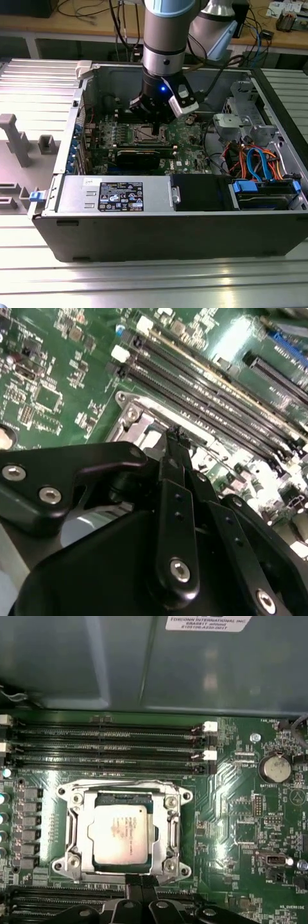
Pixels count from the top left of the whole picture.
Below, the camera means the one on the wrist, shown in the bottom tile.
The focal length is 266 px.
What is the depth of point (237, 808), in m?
0.200
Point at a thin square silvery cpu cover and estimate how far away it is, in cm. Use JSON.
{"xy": [77, 826], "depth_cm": 19.4}
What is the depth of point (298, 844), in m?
0.197
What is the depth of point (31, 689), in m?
0.181
